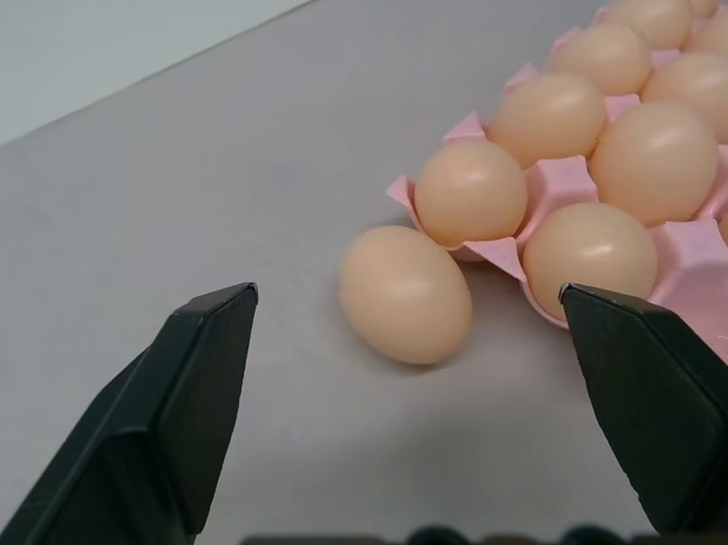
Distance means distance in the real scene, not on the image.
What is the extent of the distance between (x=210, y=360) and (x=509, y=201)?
106 millimetres

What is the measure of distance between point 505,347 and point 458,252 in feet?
0.12

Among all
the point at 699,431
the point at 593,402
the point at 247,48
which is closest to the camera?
the point at 699,431

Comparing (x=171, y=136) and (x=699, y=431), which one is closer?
(x=699, y=431)

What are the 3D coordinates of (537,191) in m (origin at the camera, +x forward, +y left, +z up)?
(0.158, -0.059, 0.028)

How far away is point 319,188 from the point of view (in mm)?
200

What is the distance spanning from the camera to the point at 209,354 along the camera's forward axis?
0.07 meters

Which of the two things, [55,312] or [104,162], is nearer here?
[55,312]

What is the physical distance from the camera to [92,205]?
0.641 ft

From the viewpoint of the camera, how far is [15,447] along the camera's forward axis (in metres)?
0.14

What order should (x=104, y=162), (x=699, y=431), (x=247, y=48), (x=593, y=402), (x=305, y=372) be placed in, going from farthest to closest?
(x=247, y=48)
(x=104, y=162)
(x=305, y=372)
(x=593, y=402)
(x=699, y=431)

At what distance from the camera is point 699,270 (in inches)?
5.41

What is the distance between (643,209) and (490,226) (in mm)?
53

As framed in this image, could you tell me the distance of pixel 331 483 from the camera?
12.9 cm

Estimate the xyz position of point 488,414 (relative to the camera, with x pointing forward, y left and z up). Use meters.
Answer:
(0.140, -0.038, -0.043)

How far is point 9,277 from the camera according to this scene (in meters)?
0.17

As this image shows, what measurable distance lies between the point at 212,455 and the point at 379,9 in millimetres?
304

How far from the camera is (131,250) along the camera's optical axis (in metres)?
0.18

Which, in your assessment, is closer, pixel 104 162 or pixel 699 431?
pixel 699 431

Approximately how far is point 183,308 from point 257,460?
73 mm

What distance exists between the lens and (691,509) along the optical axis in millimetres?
63

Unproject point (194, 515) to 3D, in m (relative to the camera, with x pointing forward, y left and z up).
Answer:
(0.068, 0.025, -0.036)

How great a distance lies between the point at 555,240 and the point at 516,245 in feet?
0.05
